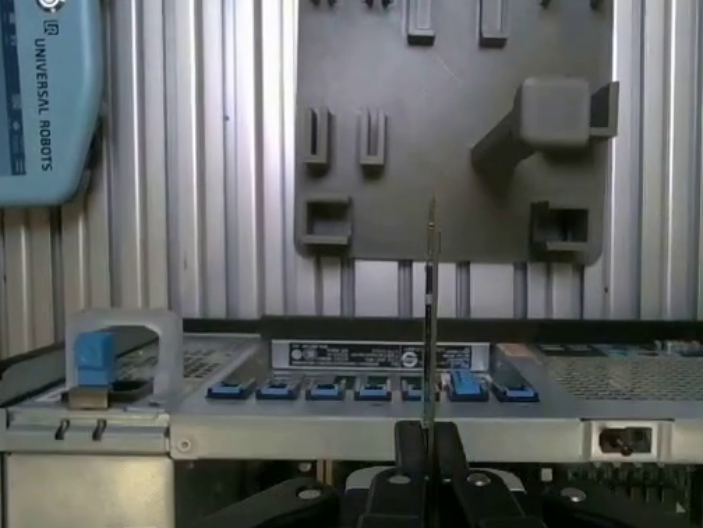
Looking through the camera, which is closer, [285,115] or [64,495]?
[64,495]

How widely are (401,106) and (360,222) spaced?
0.266 ft

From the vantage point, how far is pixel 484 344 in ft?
1.161

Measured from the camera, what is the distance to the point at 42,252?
0.384 metres

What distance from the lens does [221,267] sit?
37.8 cm

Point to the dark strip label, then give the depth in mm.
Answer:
[371,355], 359 mm

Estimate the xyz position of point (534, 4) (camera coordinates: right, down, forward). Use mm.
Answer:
(121, -171, 355)

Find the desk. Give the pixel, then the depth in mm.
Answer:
(218,137), 375 mm

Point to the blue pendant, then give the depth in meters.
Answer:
(9, 78), 0.346 meters

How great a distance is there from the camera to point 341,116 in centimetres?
36.5

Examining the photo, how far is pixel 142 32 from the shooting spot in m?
0.376

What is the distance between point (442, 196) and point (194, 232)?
0.555 feet

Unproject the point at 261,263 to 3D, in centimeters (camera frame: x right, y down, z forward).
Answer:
(-6.1, 0.0, 37.7)

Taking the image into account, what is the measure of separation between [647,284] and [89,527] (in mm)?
350

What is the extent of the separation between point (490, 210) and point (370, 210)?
0.263 ft

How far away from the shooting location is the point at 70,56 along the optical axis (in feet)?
1.115

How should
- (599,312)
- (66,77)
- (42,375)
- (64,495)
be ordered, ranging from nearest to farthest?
(64,495) < (42,375) < (66,77) < (599,312)

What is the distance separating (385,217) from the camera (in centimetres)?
36.8

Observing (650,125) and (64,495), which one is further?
(650,125)

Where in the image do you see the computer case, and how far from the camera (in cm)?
[526, 437], 20.1 cm

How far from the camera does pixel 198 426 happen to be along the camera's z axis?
0.208 meters
